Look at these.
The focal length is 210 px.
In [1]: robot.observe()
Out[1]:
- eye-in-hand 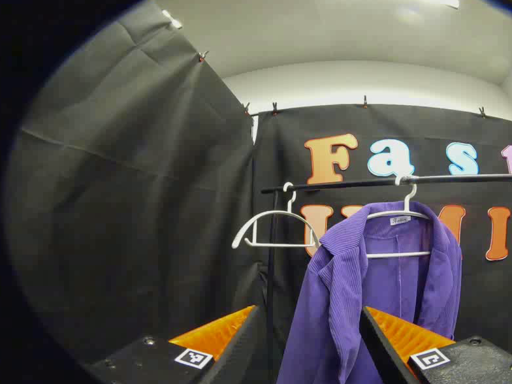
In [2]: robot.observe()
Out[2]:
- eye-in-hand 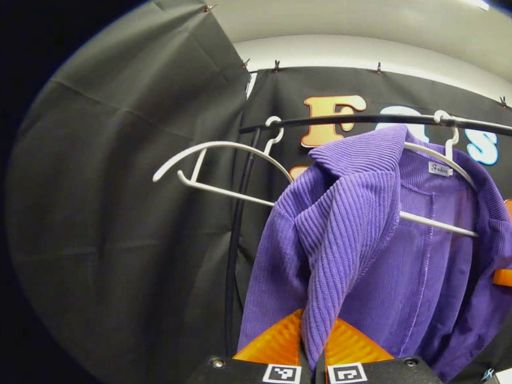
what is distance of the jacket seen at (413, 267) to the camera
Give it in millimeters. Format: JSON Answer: {"value_mm": 180}
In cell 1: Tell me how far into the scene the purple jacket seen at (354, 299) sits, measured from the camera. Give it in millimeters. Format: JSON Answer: {"value_mm": 255}
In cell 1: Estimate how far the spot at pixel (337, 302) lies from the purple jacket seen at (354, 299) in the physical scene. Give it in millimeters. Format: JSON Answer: {"value_mm": 32}
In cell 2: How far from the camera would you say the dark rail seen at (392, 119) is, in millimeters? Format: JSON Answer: {"value_mm": 251}
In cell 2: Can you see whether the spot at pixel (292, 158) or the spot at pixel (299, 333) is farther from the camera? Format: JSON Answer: {"value": "spot at pixel (292, 158)"}
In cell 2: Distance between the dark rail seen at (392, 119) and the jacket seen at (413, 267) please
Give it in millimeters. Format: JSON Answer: {"value_mm": 247}
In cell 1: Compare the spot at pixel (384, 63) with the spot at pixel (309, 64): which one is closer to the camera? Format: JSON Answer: {"value": "spot at pixel (384, 63)"}
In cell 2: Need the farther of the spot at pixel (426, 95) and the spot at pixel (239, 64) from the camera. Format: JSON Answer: {"value": "spot at pixel (239, 64)"}
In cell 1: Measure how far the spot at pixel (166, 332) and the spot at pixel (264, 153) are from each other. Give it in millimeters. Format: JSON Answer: {"value_mm": 1128}
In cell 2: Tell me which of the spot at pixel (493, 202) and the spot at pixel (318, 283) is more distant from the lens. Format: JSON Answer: {"value": "spot at pixel (493, 202)"}
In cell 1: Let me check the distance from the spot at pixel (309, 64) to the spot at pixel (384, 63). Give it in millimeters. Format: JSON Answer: {"value_mm": 852}
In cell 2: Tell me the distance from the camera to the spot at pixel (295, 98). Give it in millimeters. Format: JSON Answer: {"value_mm": 956}
